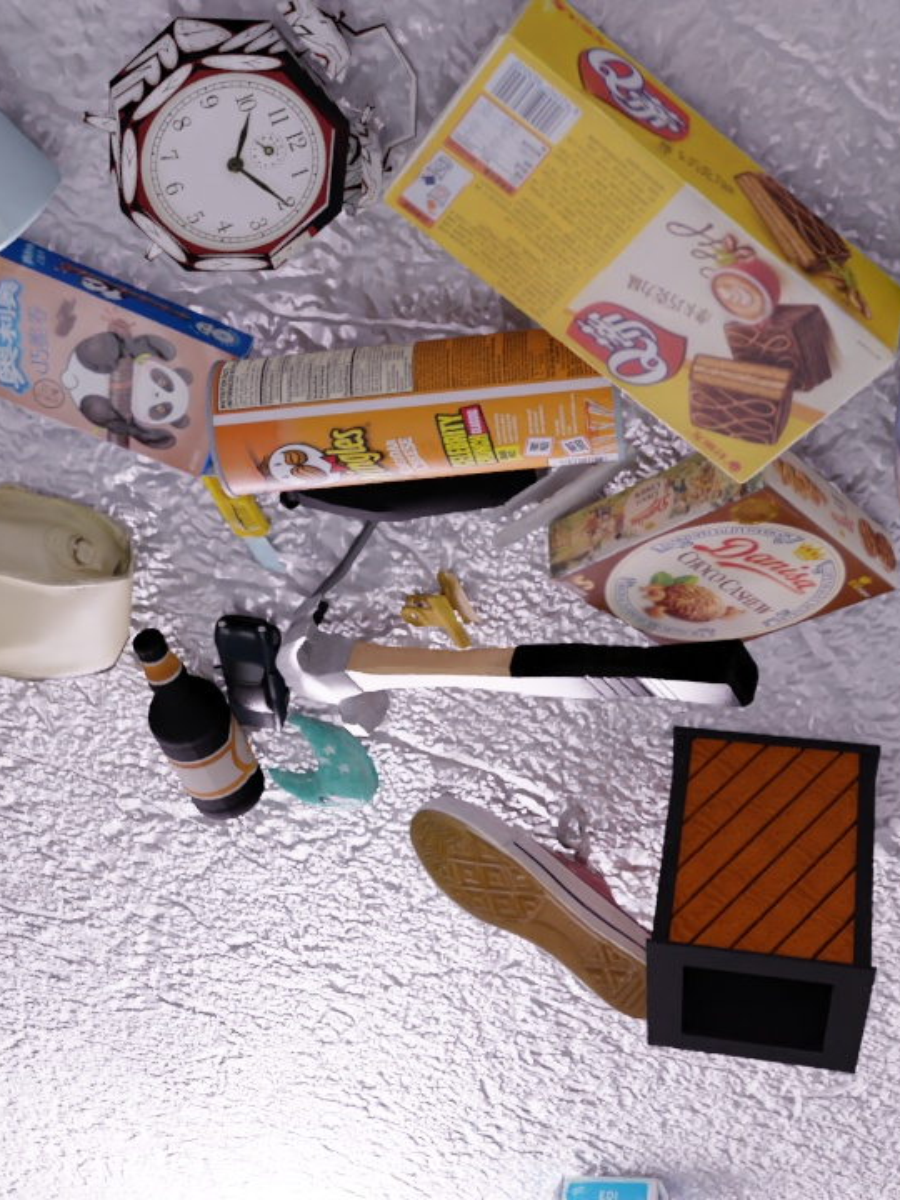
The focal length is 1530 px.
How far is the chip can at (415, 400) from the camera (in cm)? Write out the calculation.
Edges: (212, 430), (614, 390)
Real size across the line of sight ~ 21.6 cm
Size in the image = sqrt((614 - 212)**2 + (430 - 390)**2) = 404 px
Depth = focal length * real size / size in the image = 1530 * 21.6 / 404 = 81.8 cm
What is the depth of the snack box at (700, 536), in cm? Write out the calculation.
Edges: (581, 598), (854, 505)
Real size across the line of sight ~ 16.6 cm
Size in the image = sqrt((854 - 581)**2 + (598 - 505)**2) = 288 px
Depth = focal length * real size / size in the image = 1530 * 16.6 / 288 = 88.2 cm
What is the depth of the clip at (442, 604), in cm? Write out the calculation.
Edges: (400, 610), (471, 644)
Real size across the line of sight ~ 5.1 cm
Size in the image = sqrt((471 - 400)**2 + (644 - 610)**2) = 79 px
Depth = focal length * real size / size in the image = 1530 * 5.1 / 79 = 98.8 cm
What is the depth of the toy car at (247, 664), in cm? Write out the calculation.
Edges: (243, 614), (260, 729)
Real size across the line of sight ~ 8.4 cm
Size in the image = sqrt((260 - 243)**2 + (729 - 614)**2) = 116 px
Depth = focal length * real size / size in the image = 1530 * 8.4 / 116 = 110.8 cm
